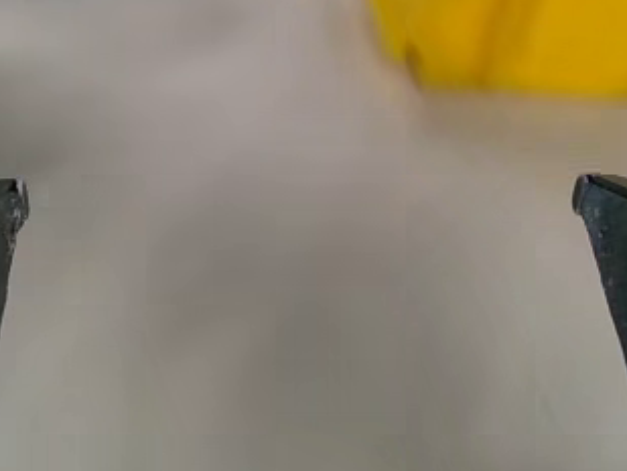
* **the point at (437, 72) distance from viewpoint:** 0.39 m
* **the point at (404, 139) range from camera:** 0.37 m
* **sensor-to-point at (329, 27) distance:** 0.44 m
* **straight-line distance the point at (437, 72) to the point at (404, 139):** 0.04 m
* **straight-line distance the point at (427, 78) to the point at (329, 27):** 0.08 m
